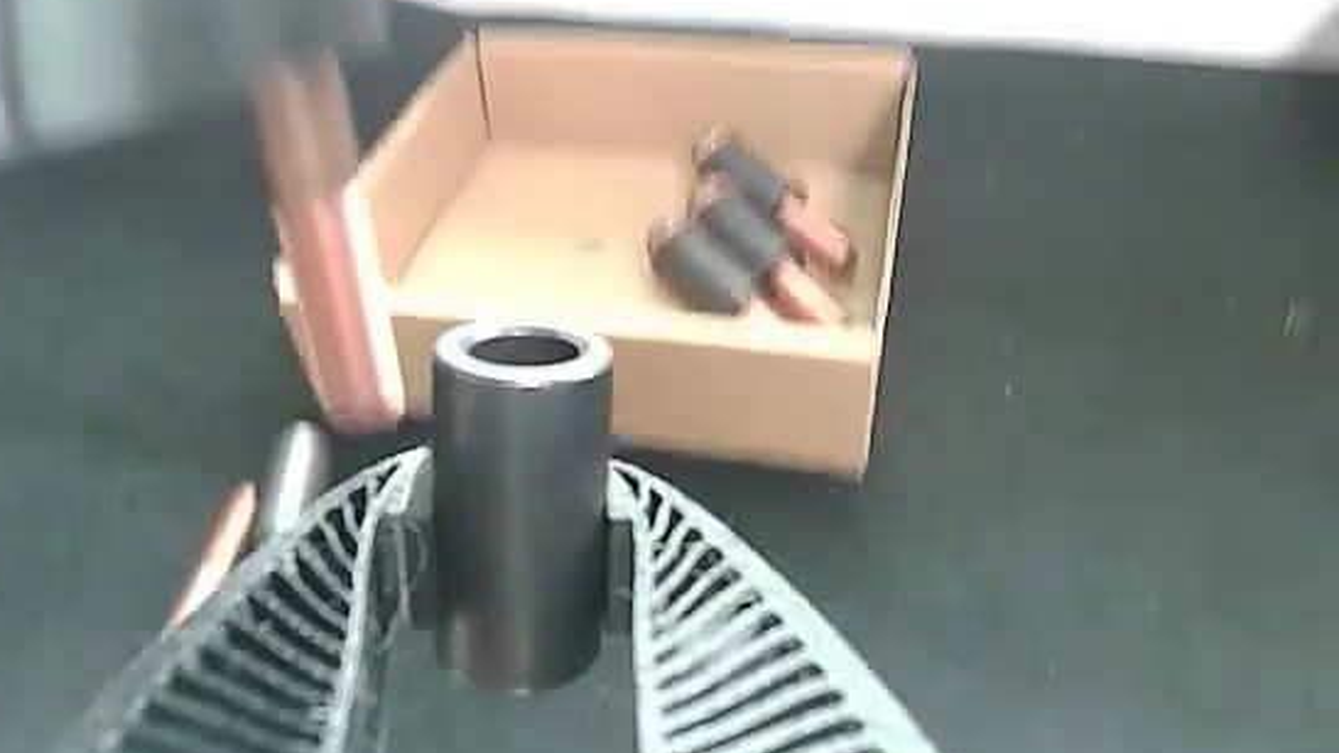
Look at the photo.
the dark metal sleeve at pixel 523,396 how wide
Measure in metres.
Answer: About 0.018 meters, judging by the image.
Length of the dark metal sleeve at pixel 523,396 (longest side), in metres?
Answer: It's 0.040 meters long.
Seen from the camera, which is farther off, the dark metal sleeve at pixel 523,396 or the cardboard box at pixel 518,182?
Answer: That would be the cardboard box.
